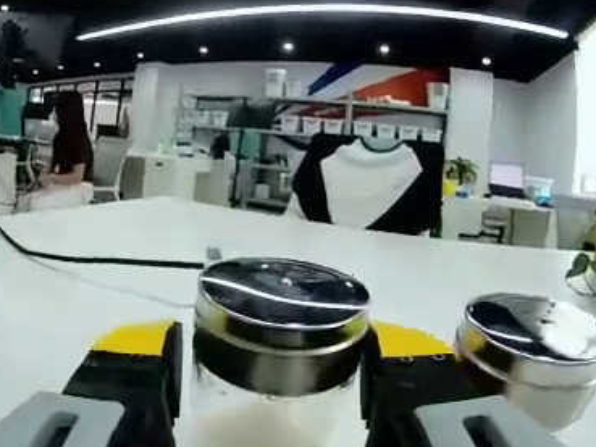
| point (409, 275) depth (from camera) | 0.51 m |
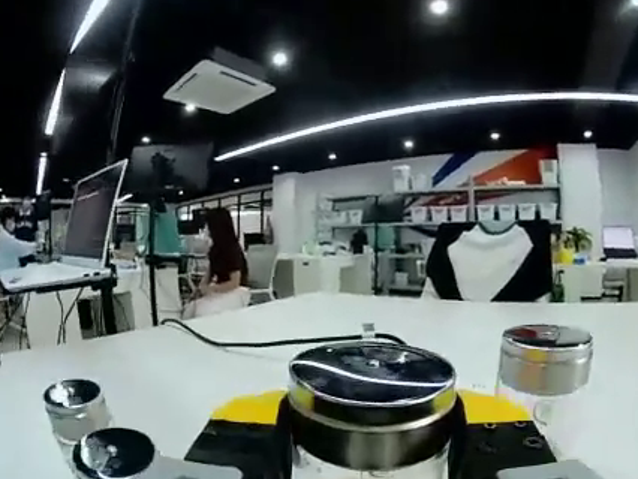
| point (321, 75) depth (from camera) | 3.36 m |
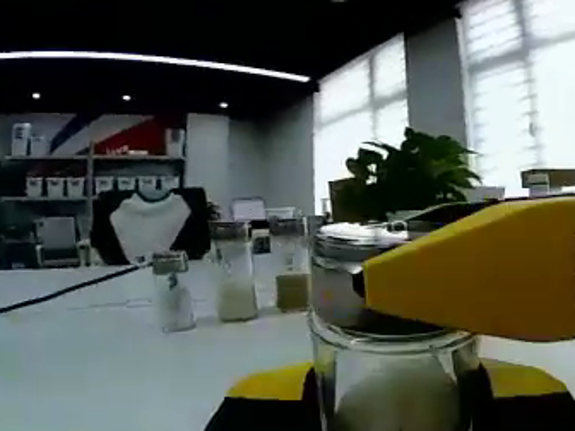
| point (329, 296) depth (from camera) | 0.09 m |
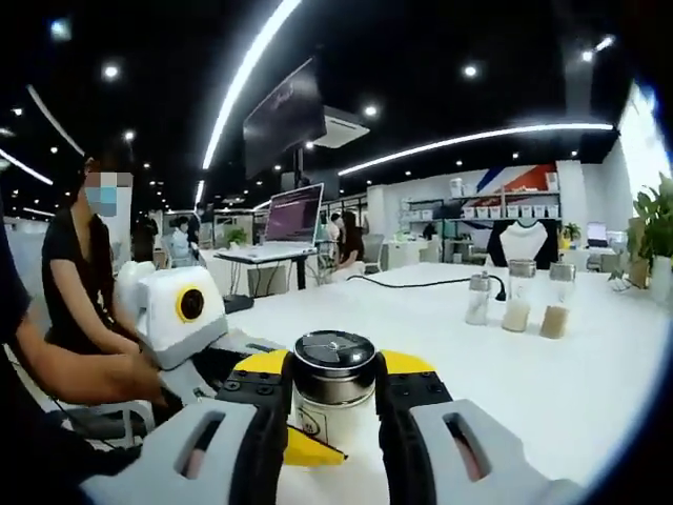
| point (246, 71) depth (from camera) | 1.45 m |
